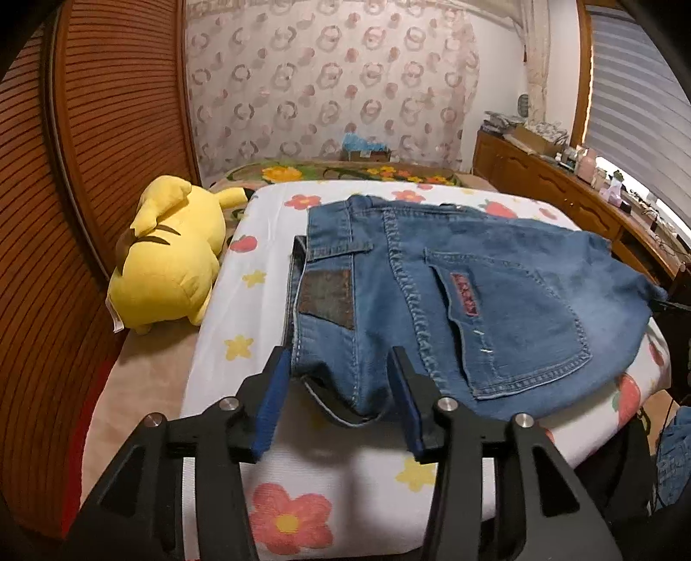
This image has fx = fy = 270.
Which one is closer up, point (405,297) or point (365,173)?
point (405,297)
Find the white flower-and-strawberry sheet and give the pixel.
(337,488)
What is the depth value of point (306,248)? Answer in mm. Number only.
251
